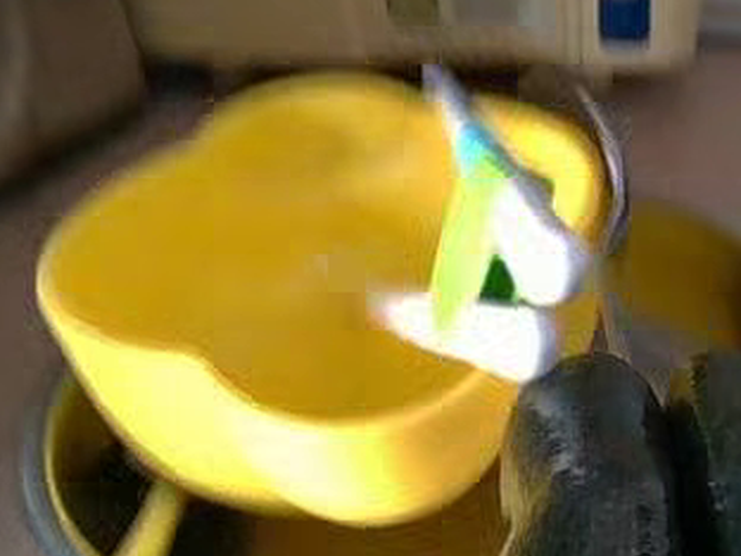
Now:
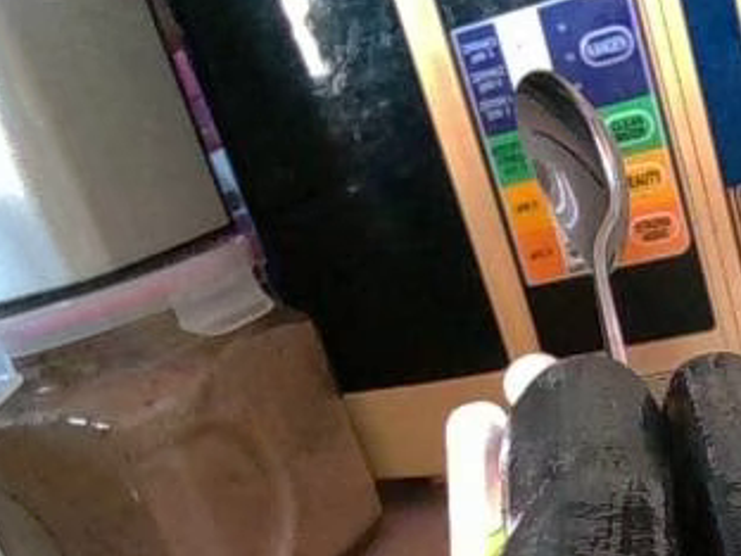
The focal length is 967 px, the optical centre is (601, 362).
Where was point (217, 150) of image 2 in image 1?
out of view
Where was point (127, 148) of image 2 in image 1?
out of view
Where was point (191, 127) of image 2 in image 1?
out of view
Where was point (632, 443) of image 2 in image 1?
on the gripper
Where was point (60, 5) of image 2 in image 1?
out of view
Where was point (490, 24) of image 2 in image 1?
out of view
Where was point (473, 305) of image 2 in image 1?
out of view
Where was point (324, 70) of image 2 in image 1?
out of view
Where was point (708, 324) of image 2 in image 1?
out of view
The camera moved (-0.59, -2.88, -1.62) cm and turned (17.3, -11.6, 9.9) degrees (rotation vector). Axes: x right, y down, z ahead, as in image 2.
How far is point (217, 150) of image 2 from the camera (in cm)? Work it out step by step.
Match in image 1: out of view, so can't triangulate
Depth by eye ≈ 40.1 cm
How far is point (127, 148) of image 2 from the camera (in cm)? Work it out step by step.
Match in image 1: out of view, so can't triangulate
Depth by eye ≈ 35.3 cm
